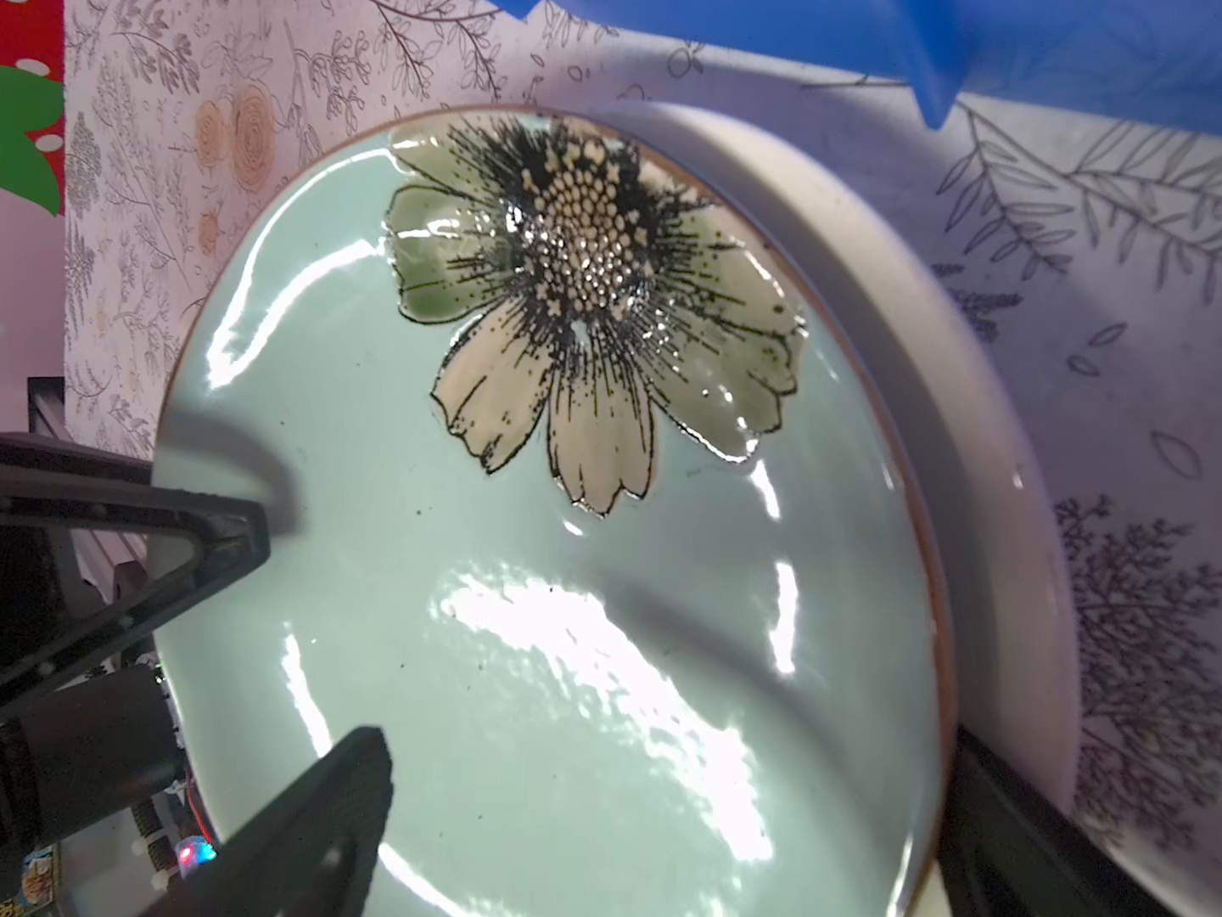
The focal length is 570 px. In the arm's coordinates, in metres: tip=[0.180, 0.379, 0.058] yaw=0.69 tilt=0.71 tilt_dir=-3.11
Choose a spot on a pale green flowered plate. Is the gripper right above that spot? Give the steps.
Pale green flowered plate: pixel (556, 600)
Where the gripper would land: (727, 691)
Offset right in the picture ≈ -0.046 m
Offset up in the picture ≈ 0.011 m
Picture right, in the arm's axes = (cos(yaw), sin(yaw)) = (cos(0.69), sin(0.69)) = (0.771, 0.637)
Picture up, in the arm's axes = (-sin(yaw), cos(yaw)) = (-0.637, 0.771)
Move = offset right × picture right + offset up × picture up = -0.046 × (0.771, 0.637) + 0.011 × (-0.637, 0.771) = (-0.042, -0.021) m
Goal = tip + move = (0.180, 0.379) + (-0.042, -0.021) = (0.138, 0.358) m
Length of the move = √((-0.042)² + (-0.021)²) = 0.047 m
Lined up (within 0.02 m)? 0.047 ≥ 0.02, so no
